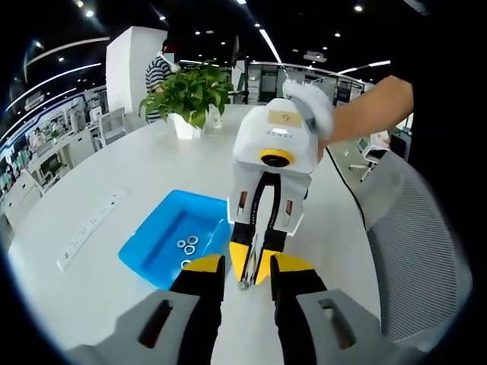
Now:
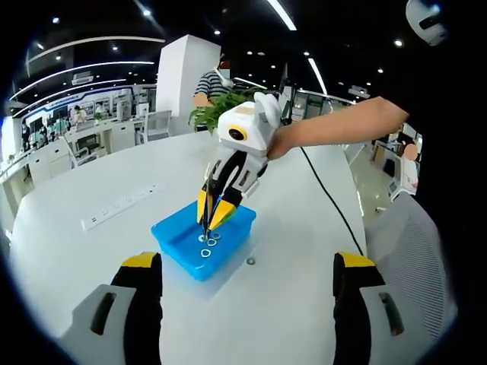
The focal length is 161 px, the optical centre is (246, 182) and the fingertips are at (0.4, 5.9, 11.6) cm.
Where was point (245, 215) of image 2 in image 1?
[218, 208]
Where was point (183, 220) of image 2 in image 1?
[150, 232]
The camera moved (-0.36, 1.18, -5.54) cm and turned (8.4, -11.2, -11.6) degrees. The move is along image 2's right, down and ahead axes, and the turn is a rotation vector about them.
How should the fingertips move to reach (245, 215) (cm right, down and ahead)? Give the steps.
Match in image 1: (218, 208)
Lens distortion: small
With the camera's turn undone = (218, 208) rotated by (-8.4, 11.2, 11.6) degrees = (242, 229)
Disparity in y = 229 - 215 = 14 px
Pixels from centre = 229 - 182 = 47 px
Depth = (focal length * move down - pixels from centre * move ahead) / disparity = (161 * 1.18 - 47 * (-5.54)) / 14 = (189.98 - (-260.38)) / 14 = 450.36 / 14 = 32.2 cm
Right of the camera = (x - centre x) * depth / focal length = (245 - 246) * 32.2 / 161 = -0.2 cm
Down from the camera = (y - centre y) * depth / focal length = (215 - 182) * 32.2 / 161 = 6.6 cm
From the fingertips = (right, down, depth) - fingertips = (-0.2, 6.6, 32.2) - (0.4, 5.9, 11.6) = (-0.6, 0.7, 20.6) cm
Between the fingers? no
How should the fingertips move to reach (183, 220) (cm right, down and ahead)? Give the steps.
Match in image 1: (150, 232)
Lens distortion: too large to triangulate
Estimated depth ≈ 29.5 cm
Right of the camera ≈ -12.6 cm
Down from the camera ≈ 7.4 cm
From the fingertips = (right, down, depth) - fingertips = (-12.6, 7.4, 29.5) - (0.4, 5.9, 11.6) = (-13.0, 1.5, 17.9) cm
Between the fingers? no
